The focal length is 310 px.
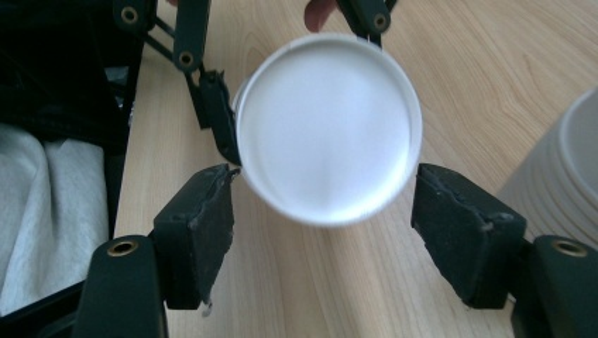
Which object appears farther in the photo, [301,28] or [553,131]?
[301,28]

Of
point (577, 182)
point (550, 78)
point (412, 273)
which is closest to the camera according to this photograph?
point (577, 182)

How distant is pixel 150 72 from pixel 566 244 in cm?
35.6

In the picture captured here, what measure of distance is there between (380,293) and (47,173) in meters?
0.278

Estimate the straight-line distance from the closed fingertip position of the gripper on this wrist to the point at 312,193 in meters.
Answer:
0.006

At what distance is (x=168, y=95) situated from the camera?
300 millimetres

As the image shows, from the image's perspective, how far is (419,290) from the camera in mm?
173

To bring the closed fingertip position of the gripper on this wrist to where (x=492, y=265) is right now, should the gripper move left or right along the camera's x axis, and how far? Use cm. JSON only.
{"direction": "right", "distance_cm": 3.5}

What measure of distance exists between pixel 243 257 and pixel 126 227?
96 mm

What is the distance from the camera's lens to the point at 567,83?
0.234 m

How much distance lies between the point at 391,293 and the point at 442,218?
11.0 cm

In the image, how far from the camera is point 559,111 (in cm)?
22.2

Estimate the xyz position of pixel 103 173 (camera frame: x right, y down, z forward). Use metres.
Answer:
(-0.182, 0.005, 0.284)

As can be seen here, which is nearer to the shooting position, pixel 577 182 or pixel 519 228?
pixel 519 228

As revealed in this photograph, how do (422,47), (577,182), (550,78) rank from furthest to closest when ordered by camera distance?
(422,47), (550,78), (577,182)

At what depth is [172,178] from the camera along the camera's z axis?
24.4 centimetres

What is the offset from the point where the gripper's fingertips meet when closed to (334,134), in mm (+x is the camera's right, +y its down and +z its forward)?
(5, -20, 4)

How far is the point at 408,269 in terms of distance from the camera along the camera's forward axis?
7.08 inches

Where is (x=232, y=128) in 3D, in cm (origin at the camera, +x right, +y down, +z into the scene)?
(-2.7, -1.6, 12.4)

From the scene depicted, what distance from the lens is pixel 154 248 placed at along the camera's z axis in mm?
68

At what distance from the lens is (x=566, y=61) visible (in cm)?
24.6

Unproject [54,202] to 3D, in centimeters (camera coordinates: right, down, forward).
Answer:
(-19.5, 2.7, 24.3)

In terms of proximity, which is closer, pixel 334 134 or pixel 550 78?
pixel 334 134

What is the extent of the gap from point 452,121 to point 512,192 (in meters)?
0.104

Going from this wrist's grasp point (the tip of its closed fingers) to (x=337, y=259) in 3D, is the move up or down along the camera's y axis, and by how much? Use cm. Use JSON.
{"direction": "down", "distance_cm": 5.0}

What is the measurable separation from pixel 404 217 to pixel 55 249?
0.240 metres

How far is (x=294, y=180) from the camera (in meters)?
0.116
